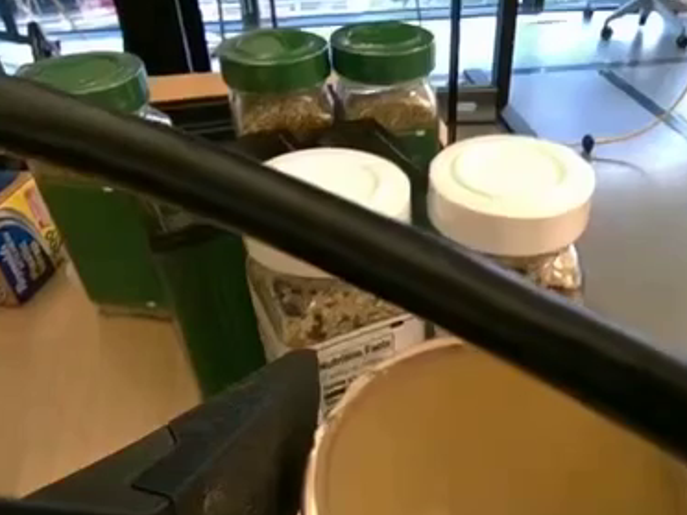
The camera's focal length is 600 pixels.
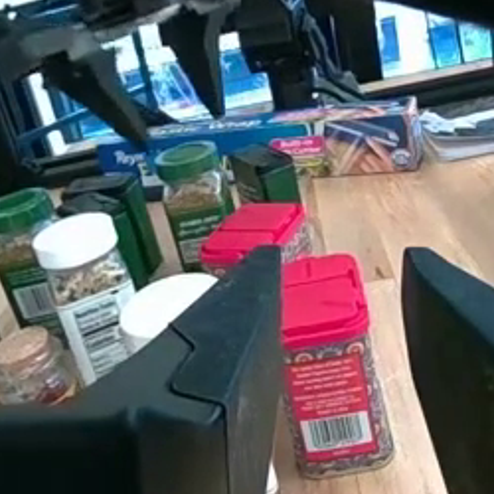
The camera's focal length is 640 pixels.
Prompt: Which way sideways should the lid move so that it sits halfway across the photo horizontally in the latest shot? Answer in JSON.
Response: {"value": "right"}

